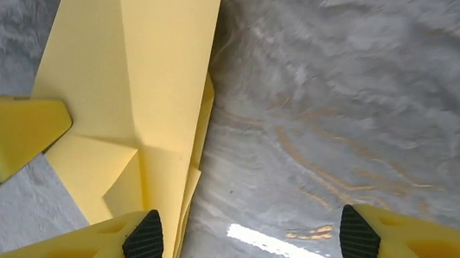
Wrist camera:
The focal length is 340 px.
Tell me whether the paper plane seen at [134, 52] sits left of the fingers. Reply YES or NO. YES
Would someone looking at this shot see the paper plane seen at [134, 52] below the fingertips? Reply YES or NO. NO
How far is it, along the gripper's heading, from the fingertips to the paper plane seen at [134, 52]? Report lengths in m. 0.093 meters
